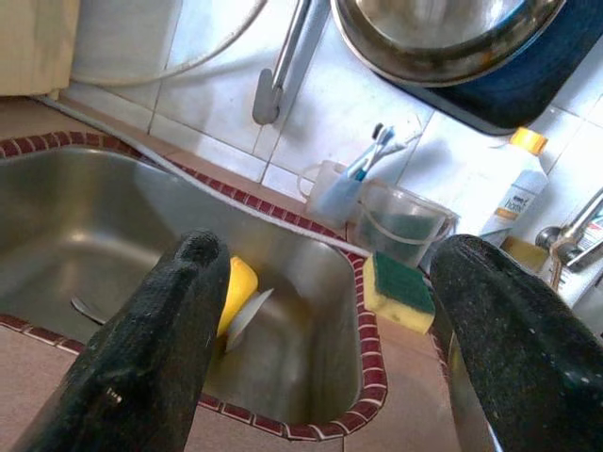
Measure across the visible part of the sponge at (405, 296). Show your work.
True size: about 8.4 cm
Endpoints: (363, 275), (434, 311)
Size in pixels = sqrt((434 - 363)^2 + (311 - 275)^2) = 80 px
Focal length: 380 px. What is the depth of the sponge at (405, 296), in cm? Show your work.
Distance from the camera = focal length * true size / size in pixels = 380 * 8.4 / 80 = 39.9 cm
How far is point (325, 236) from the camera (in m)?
0.501
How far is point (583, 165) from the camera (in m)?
0.543
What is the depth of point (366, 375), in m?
0.305
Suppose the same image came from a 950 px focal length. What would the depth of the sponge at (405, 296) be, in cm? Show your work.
Distance from the camera = focal length * true size / size in pixels = 950 * 8.4 / 80 = 99.8 cm
